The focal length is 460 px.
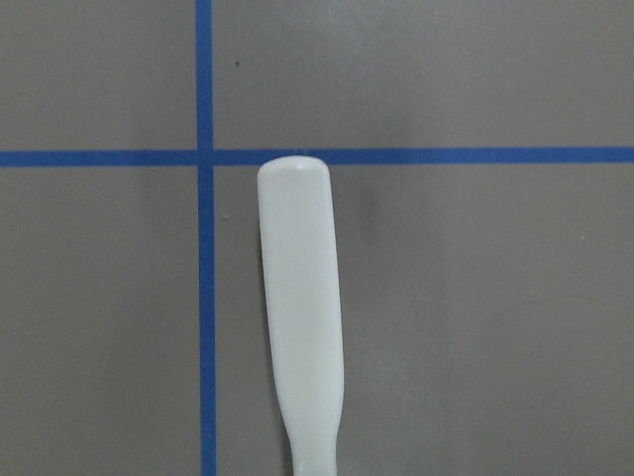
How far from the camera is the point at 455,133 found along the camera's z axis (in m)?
0.285

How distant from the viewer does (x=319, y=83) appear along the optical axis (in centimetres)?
28.4

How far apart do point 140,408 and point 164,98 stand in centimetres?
19.9

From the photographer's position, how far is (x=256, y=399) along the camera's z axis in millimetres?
298

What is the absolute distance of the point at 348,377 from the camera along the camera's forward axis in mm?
298

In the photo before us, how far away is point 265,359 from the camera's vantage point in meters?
0.296

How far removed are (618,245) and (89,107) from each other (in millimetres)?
345

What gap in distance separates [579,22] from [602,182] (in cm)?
10.0

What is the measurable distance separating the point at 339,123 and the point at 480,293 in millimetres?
140

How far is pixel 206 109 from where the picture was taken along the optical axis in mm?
285

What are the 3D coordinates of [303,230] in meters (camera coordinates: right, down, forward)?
(-0.008, -0.003, 0.237)

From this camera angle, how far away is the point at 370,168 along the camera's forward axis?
11.33 inches

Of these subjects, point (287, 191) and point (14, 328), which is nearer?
point (287, 191)

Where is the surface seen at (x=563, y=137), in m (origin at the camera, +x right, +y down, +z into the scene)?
(0.153, -0.062, 0.285)

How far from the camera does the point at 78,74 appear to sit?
0.284m

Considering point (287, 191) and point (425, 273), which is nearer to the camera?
point (287, 191)

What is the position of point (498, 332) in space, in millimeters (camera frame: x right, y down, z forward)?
(116, 62, 295)

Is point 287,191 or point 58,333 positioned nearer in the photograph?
point 287,191

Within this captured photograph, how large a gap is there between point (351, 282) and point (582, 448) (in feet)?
0.620

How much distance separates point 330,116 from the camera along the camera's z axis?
0.937ft

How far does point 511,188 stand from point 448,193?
4.0 cm
